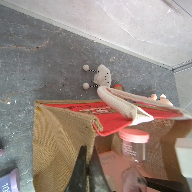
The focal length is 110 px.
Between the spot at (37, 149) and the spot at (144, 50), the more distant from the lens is the spot at (144, 50).
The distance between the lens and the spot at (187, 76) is 27.3 inches.
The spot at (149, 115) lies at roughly 5.3 inches from the camera.
